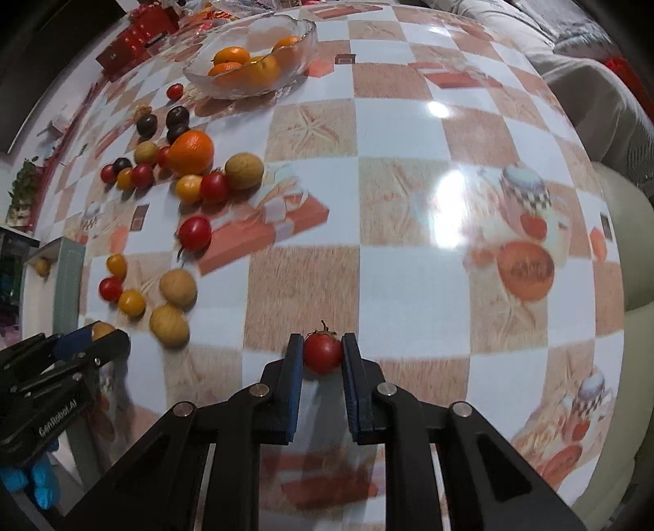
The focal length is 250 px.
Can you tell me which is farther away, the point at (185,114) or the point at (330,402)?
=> point at (185,114)
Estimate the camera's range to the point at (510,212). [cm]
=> 13.2
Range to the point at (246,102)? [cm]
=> 18.2
